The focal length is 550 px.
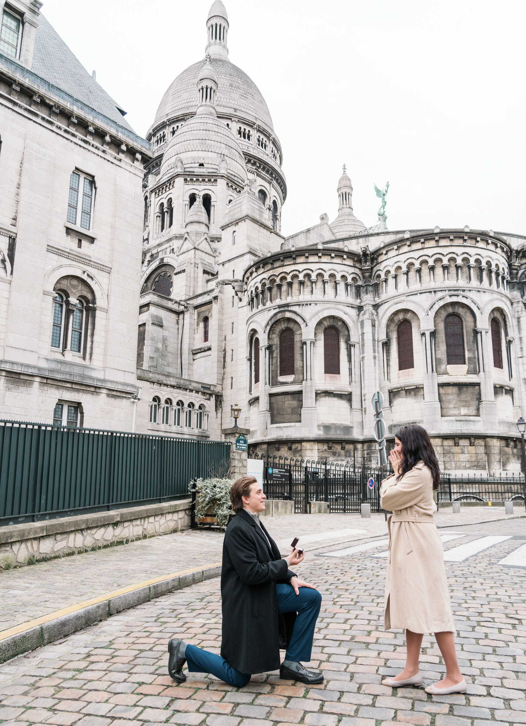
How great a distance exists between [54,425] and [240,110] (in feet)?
213

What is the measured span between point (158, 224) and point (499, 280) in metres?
35.1

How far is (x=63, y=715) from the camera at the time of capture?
3.59m

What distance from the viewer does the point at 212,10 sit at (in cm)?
7706

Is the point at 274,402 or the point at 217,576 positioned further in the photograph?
the point at 274,402

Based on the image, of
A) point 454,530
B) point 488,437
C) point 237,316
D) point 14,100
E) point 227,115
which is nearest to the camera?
point 454,530

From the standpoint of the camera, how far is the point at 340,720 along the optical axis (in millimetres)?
3451

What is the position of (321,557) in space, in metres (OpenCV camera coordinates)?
(1.05, 3.50, 9.88)

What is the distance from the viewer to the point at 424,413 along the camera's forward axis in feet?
91.5

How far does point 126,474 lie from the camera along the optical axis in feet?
37.3

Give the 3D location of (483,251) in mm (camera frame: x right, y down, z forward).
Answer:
(11748, -5914, 29172)

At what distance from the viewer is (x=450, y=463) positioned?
88.1 feet

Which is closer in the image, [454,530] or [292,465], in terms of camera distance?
[454,530]

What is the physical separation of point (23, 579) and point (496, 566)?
22.9ft

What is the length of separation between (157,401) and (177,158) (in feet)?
103

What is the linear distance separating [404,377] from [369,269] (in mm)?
6789

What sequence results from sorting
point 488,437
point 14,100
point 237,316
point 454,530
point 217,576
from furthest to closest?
point 237,316 > point 488,437 > point 14,100 > point 454,530 > point 217,576

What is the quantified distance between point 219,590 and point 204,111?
2297 inches

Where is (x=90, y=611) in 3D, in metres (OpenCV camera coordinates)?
(-1.80, 2.59, 5.72)

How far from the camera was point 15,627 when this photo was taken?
5.03 metres

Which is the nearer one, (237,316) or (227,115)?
(237,316)

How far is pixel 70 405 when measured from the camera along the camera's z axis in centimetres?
1991

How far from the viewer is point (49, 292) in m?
19.7
